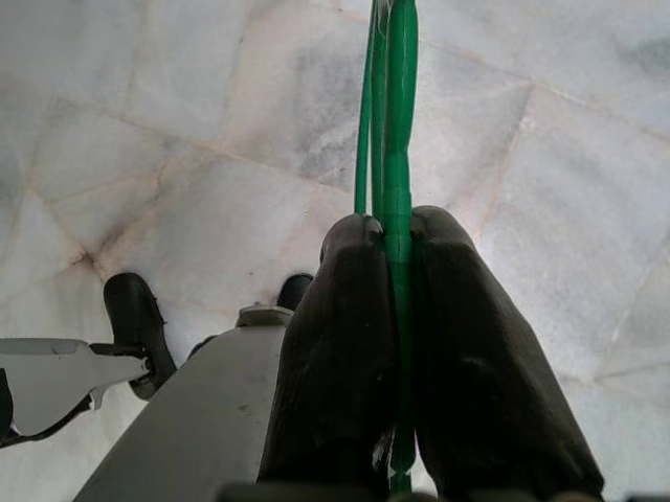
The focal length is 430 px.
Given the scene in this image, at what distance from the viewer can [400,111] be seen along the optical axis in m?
0.084

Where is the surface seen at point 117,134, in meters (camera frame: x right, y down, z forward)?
(-0.308, -0.159, 0.603)

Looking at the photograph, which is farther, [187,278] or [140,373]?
[187,278]

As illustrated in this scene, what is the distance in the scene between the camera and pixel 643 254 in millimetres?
620

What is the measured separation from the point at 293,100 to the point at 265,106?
4.1 cm

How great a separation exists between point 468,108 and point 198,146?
39.2 cm

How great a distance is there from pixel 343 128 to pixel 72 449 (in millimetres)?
608

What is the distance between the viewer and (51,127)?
601 millimetres

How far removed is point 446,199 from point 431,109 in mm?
131

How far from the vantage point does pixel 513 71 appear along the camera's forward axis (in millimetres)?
605

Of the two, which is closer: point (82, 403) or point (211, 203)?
point (82, 403)

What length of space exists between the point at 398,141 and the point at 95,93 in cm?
65.7

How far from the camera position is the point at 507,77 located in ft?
1.985

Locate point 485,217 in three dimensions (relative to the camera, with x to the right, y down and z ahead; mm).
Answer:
(221, -41, 610)

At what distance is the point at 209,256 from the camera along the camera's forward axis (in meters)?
0.608

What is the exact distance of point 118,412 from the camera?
0.610 meters

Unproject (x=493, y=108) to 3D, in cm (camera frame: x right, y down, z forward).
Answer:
(23.2, -19.8, 60.6)

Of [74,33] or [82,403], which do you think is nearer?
[82,403]

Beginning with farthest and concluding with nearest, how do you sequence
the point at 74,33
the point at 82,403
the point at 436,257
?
the point at 74,33 → the point at 82,403 → the point at 436,257

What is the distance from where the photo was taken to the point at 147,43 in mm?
602

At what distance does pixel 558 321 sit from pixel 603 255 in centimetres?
11.8

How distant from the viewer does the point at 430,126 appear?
0.604m

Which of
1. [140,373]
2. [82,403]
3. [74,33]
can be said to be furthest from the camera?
[74,33]
